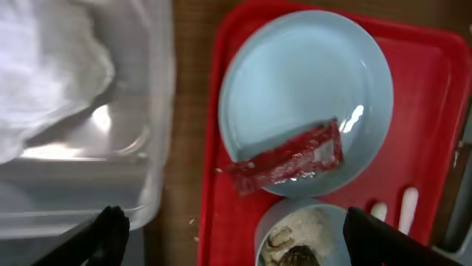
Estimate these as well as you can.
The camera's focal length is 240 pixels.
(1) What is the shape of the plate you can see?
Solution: Round.
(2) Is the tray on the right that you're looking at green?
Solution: No, the tray on the right is red.
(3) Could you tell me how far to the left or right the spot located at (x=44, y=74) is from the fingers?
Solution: 13.9 centimetres left
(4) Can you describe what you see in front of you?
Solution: A red tray on a brown surface holds a pale blue plate with a red packet lying across its edge, a light-coloured cup or bowl with something inside, and some white-ended items. To the left is a clear or greyish container with a crumpled whitish item in it. Two dark gripper fingers show at the bottom of the view.
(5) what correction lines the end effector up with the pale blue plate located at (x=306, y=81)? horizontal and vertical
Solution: 7.4 centimetres right, 1.1 centimetres up
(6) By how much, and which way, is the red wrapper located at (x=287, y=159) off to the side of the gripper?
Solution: 5.0 centimetres right
